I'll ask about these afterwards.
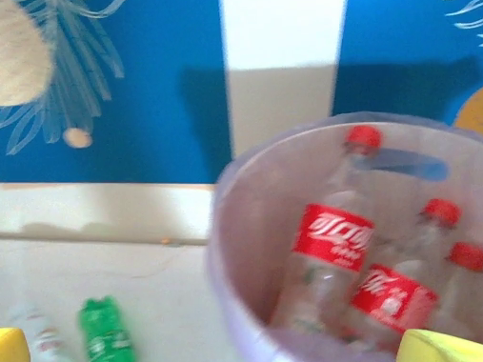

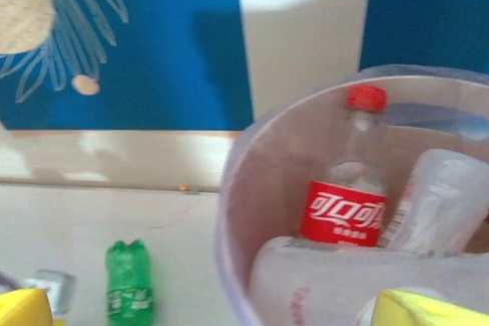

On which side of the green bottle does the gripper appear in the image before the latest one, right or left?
right
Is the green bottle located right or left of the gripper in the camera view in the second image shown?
left
